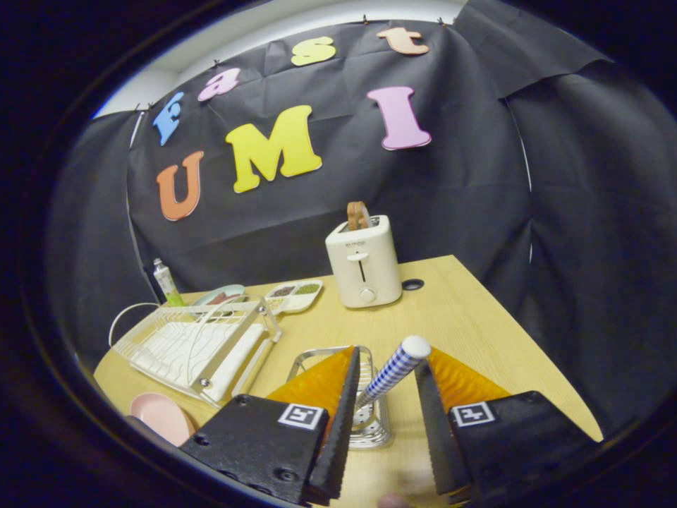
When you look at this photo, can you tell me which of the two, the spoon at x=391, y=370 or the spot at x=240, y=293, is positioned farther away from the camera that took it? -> spot at x=240, y=293
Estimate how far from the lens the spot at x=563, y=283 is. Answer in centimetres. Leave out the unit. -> 45.1
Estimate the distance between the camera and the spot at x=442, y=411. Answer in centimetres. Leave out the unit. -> 5.9
